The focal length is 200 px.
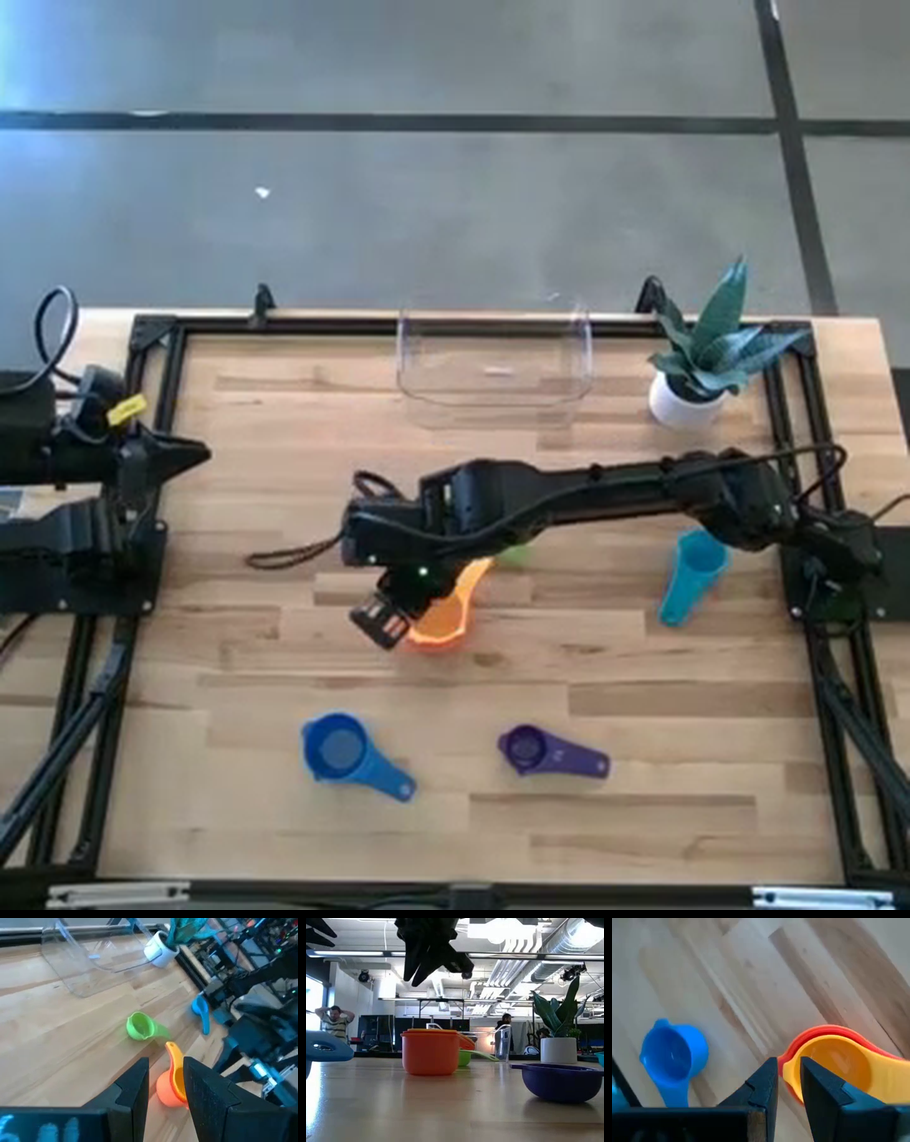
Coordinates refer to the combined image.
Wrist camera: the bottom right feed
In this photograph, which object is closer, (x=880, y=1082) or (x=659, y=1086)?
(x=880, y=1082)

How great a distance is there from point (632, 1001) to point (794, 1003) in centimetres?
25.0

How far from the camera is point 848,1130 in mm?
54

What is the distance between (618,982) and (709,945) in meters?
0.170

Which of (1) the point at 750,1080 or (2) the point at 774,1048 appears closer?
(1) the point at 750,1080

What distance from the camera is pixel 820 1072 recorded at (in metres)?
0.083

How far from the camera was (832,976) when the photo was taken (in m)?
0.219

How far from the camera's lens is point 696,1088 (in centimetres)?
29.7

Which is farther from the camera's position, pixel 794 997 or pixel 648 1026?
pixel 648 1026

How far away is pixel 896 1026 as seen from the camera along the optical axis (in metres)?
0.203

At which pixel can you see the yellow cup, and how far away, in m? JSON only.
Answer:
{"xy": [867, 1067], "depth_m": 0.164}

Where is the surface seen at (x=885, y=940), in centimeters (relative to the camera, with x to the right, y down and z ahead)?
(12.7, -9.2, 19.7)

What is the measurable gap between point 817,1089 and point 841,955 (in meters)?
0.183

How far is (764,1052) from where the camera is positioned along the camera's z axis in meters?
0.255

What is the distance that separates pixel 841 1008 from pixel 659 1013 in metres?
0.253

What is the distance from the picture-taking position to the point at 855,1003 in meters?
0.214

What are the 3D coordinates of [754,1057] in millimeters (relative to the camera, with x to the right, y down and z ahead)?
(-8, 36, 260)

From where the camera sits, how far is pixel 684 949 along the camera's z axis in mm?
277

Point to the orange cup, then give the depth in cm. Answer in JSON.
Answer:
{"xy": [800, 1045], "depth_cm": 18.2}
